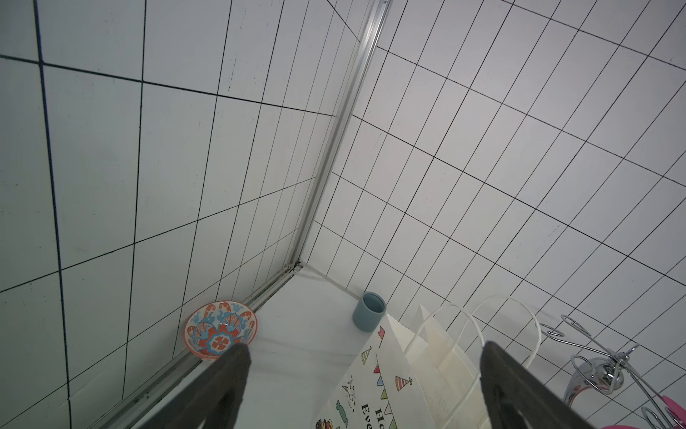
Quick one: gripper-relative move to the bag at x=408, y=383, all three components?
5.8 centimeters right / 18.7 centimeters down / 9.7 centimeters forward
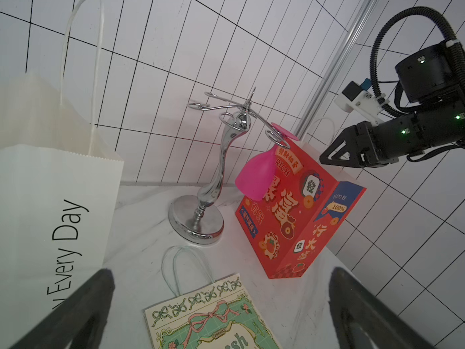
Quick one: gripper-relative move to the white bag at x=1, y=172, all three components?
12.6 centimeters left / 1.6 centimeters up / 5.2 centimeters forward
